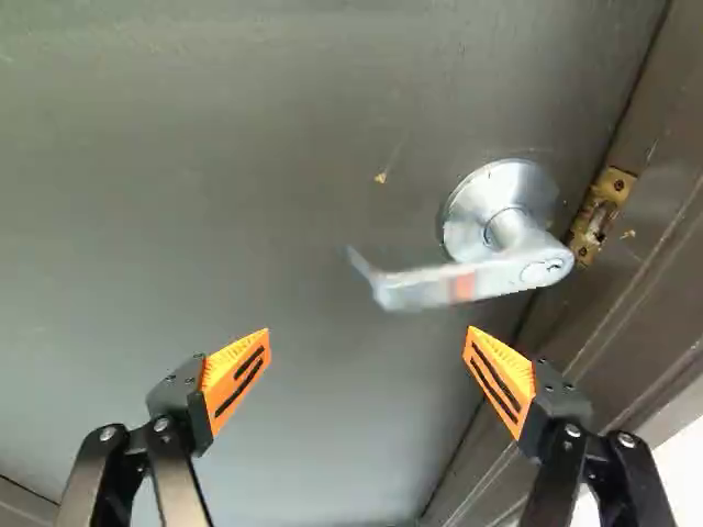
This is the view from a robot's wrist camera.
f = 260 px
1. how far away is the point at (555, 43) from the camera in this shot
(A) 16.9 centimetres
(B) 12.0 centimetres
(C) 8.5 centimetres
B
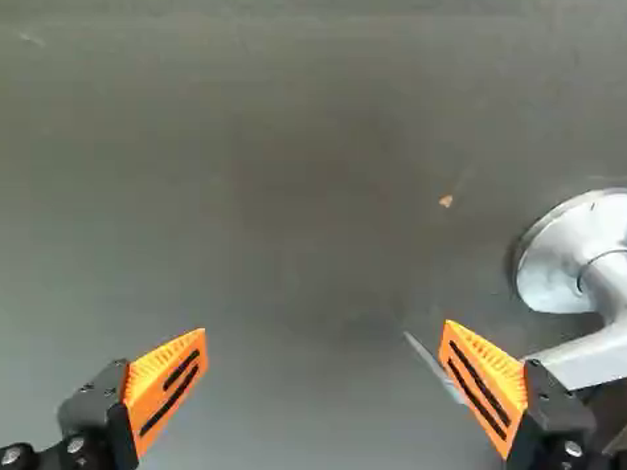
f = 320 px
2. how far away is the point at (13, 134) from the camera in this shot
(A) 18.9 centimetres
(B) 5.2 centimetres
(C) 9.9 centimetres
A
